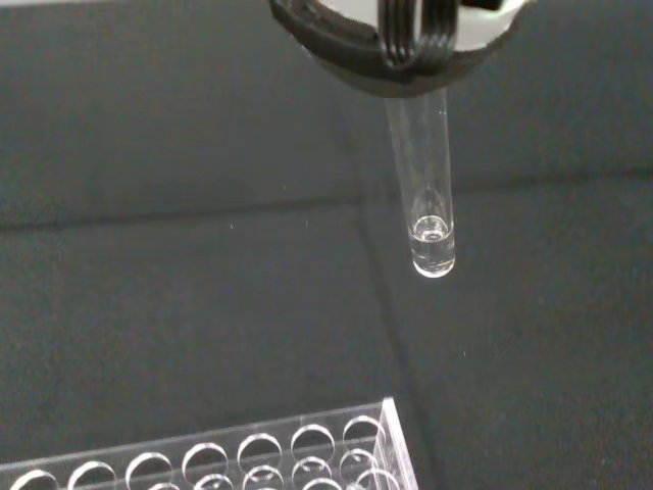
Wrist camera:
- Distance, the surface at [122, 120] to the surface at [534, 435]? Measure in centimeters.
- About 41.4 cm apart.
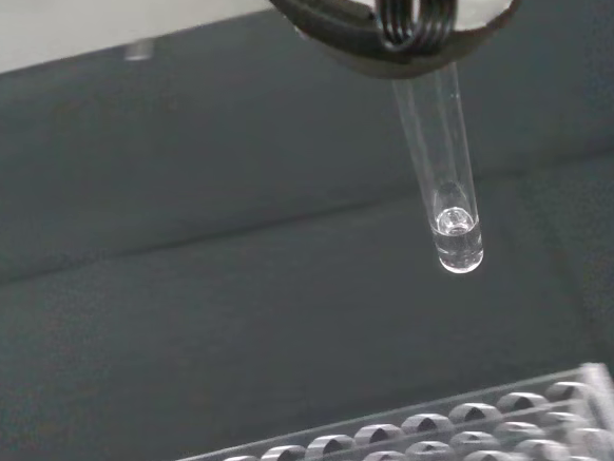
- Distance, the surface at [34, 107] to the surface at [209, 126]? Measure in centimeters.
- About 22.0 cm apart.
